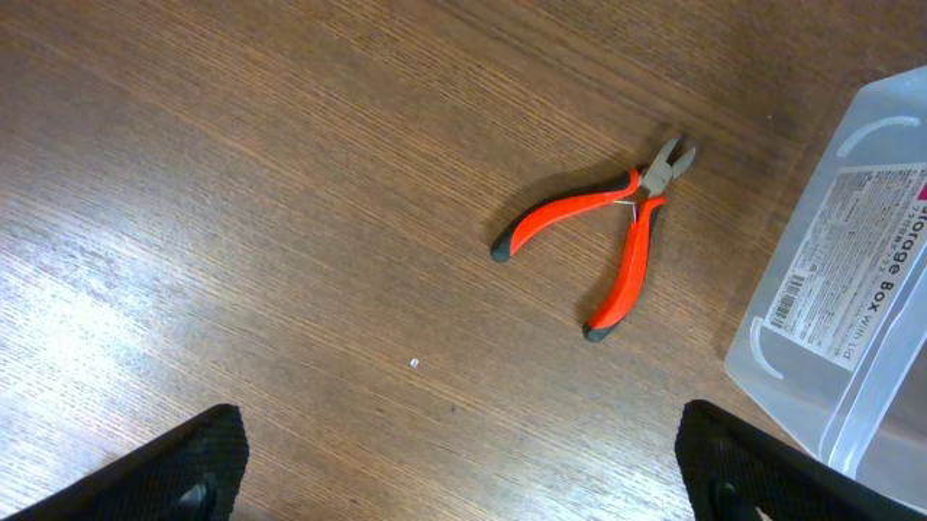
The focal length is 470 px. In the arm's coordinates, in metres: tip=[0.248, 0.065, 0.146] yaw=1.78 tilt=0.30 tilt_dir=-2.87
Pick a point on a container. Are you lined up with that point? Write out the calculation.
Container: pixel (826, 361)
Going straight down, the gripper lands at: (468, 277)
Error right in the picture ≈ 0.147 m
Error up in the picture ≈ -0.020 m
Picture right, in the arm's axes = (cos(yaw), sin(yaw)) = (cos(1.78), sin(1.78)) = (-0.208, 0.978)
Picture up, in the arm's axes = (-sin(yaw), cos(yaw)) = (-0.978, -0.208)
Move = error right × picture right + error up × picture up = 0.147 × (-0.208, 0.978) + (-0.020) × (-0.978, -0.208) = (-0.011, 0.148) m
Goal = tip + move = (0.248, 0.065) + (-0.011, 0.148) = (0.237, 0.213) m
Length of the move = √((-0.011)² + 0.148²) = 0.148 m
Lined up (within 0.02 m)? 0.148 ≥ 0.02, so no
